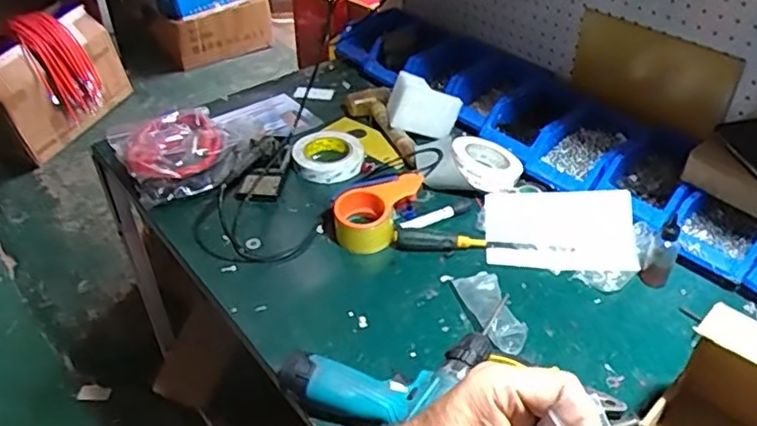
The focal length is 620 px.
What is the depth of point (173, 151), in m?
0.993
